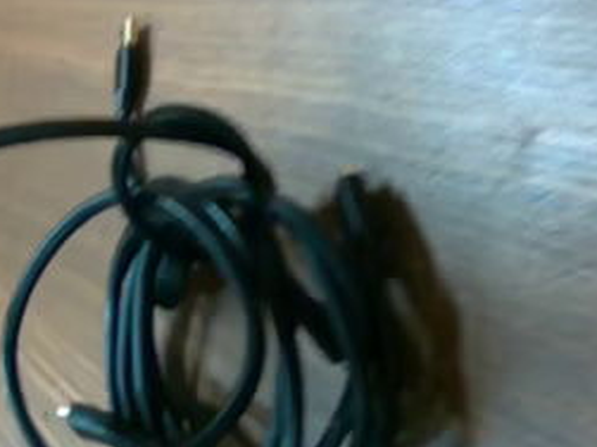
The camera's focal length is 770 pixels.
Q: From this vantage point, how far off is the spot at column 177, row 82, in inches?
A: Somewhere near 11.9 in.
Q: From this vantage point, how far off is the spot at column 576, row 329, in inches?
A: Somewhere near 7.0 in.
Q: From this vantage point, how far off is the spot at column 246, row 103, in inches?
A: Somewhere near 10.7 in.
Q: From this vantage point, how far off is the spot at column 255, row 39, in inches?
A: Somewhere near 10.7 in.
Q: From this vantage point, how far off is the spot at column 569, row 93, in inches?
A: Somewhere near 7.3 in.
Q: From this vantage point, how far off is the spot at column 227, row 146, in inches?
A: Somewhere near 8.6 in.
